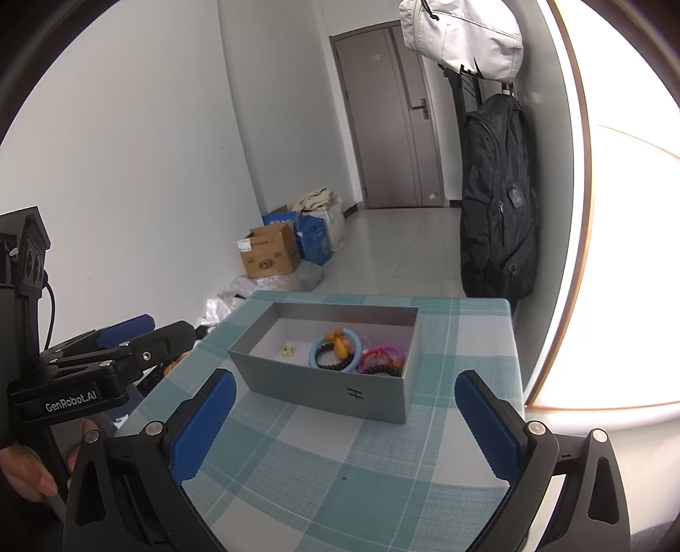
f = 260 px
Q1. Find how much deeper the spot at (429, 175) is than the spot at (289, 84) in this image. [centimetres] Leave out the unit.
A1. 74.6

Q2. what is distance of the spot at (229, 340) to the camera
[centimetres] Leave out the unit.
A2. 36.9

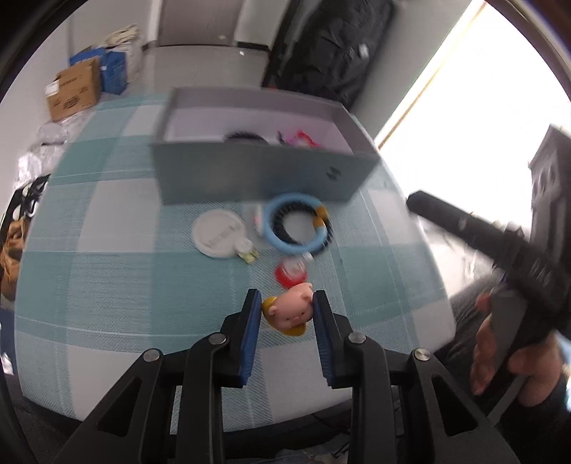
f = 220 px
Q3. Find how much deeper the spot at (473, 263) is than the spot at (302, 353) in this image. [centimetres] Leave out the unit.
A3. 77.1

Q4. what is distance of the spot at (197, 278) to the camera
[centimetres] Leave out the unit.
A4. 14.1

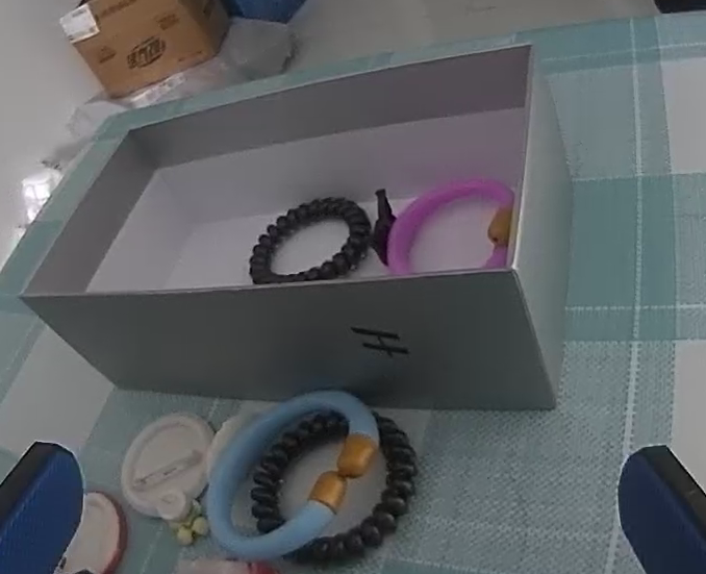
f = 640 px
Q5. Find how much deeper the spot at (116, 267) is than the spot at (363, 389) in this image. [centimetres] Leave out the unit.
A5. 6.6

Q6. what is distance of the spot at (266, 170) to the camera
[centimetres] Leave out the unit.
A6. 26.6

